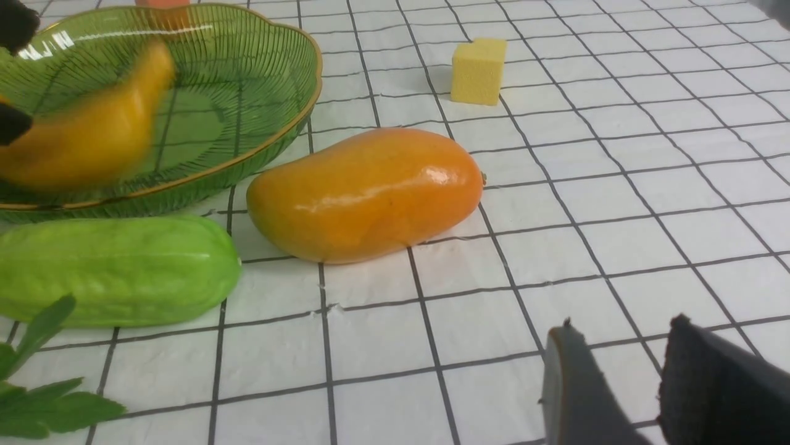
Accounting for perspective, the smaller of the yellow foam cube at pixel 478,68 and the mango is the yellow foam cube.
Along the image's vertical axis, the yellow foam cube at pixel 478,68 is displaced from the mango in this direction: up.
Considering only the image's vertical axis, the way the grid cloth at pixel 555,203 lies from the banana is down.
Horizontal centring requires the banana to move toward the right.
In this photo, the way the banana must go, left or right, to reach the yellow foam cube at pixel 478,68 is right.
